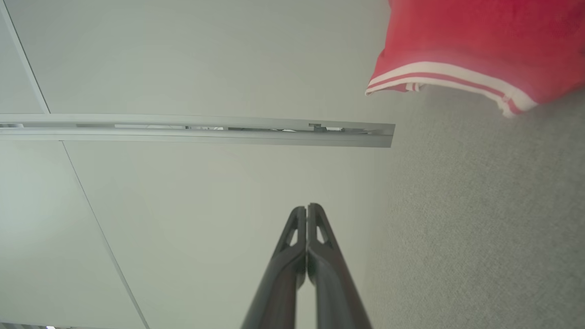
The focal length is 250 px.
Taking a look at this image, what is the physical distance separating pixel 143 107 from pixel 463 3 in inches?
27.40

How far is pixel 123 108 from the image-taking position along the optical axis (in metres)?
0.654

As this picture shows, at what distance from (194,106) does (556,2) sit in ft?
2.170

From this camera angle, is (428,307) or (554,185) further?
(428,307)

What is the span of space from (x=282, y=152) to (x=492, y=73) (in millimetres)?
569

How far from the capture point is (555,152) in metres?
0.128

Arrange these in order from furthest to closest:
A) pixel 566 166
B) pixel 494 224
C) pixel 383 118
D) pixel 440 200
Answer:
pixel 383 118 > pixel 440 200 > pixel 494 224 > pixel 566 166

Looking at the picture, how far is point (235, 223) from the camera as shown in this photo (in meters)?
0.794

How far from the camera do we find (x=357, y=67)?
0.611m

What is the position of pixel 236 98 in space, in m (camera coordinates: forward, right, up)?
(0.642, -0.142, 0.165)

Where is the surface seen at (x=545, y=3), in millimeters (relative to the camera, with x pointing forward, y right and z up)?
(121, 134, 86)

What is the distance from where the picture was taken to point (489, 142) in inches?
7.02

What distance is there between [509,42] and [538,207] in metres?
0.099

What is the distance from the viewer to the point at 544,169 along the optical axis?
134 mm

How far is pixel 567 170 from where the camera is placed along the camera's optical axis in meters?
0.121

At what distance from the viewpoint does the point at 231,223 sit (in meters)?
0.794

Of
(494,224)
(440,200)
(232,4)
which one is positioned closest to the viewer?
(494,224)

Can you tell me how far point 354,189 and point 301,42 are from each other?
0.423 meters

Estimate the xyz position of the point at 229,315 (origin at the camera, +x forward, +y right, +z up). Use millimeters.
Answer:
(1014, -259, -616)

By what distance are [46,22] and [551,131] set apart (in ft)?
2.898

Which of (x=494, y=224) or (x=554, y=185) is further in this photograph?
(x=494, y=224)

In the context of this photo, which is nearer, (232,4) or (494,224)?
(494,224)

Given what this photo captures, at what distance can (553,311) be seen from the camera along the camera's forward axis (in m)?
0.122
